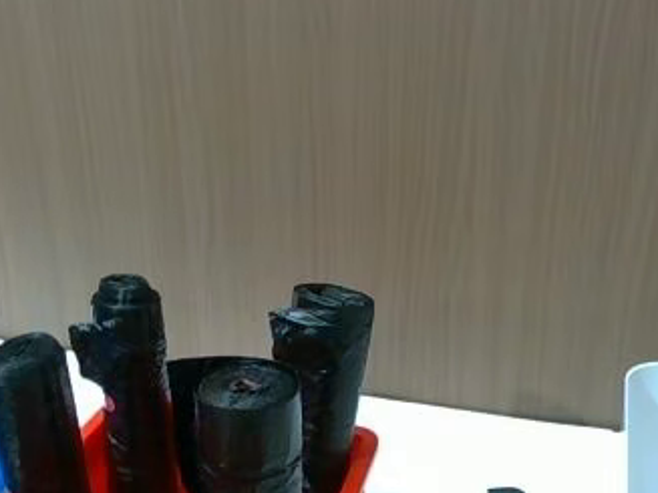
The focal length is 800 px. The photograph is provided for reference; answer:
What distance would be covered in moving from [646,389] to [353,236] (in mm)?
244

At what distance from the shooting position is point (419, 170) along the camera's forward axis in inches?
22.84

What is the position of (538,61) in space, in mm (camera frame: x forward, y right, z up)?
(531, 138, 122)

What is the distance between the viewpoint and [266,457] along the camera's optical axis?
0.329 metres

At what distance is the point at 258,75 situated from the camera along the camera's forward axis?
0.591 m

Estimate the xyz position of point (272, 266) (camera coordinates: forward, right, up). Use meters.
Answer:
(0.641, -0.046, -0.017)

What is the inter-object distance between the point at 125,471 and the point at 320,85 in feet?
0.981

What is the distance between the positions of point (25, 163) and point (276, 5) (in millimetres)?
267

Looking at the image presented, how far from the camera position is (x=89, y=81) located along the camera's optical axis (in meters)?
0.632

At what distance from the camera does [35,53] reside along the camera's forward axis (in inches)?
25.13

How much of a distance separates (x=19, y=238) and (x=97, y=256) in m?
0.080

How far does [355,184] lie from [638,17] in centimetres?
22.0

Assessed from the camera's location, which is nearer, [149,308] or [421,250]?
[149,308]

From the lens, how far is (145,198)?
0.653 metres

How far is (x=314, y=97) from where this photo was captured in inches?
23.01

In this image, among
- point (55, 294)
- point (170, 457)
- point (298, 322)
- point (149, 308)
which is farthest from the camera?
point (55, 294)

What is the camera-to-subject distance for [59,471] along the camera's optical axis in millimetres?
371

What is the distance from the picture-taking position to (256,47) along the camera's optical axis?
1.918 feet

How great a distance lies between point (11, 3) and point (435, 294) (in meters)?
0.408

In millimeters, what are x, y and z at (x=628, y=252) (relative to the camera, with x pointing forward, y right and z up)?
(557, 209, -5)

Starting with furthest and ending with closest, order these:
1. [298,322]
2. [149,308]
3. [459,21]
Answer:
[459,21], [149,308], [298,322]

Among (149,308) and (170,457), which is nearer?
(149,308)
